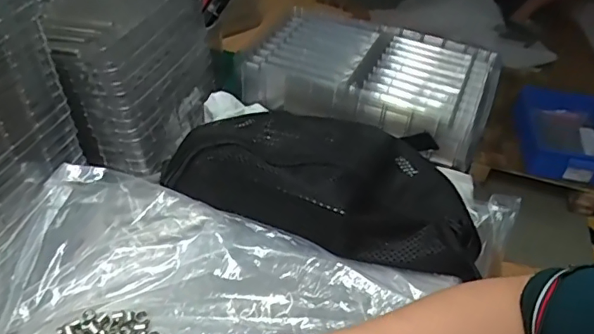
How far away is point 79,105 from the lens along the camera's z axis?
0.429 meters

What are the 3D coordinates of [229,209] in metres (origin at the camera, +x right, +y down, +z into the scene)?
(-0.062, 0.038, 0.453)

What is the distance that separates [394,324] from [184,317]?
168mm

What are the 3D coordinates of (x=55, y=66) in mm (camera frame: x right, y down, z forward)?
(-195, -81, 402)

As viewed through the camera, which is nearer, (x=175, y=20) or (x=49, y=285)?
(x=49, y=285)

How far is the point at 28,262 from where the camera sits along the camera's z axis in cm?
37.8

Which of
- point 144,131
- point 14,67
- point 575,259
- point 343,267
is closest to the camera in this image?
point 14,67

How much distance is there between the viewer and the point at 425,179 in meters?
0.471

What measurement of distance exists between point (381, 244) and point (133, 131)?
0.240 m

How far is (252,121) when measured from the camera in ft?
1.671

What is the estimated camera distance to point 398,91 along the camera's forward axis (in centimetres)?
53.8

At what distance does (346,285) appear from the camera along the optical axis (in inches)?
15.68

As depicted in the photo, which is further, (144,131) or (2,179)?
(144,131)

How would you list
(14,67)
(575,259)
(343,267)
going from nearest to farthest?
(14,67), (343,267), (575,259)

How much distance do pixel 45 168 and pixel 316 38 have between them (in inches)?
13.84

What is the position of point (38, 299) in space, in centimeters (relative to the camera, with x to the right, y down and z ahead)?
(-19.2, 9.9, 37.0)

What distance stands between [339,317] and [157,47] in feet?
0.981

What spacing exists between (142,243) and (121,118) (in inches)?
4.36

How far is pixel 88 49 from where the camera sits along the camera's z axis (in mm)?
422

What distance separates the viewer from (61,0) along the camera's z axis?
0.498 m

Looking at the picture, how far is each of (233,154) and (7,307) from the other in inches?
8.03

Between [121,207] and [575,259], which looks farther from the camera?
[575,259]

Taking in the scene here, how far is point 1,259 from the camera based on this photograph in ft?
1.197
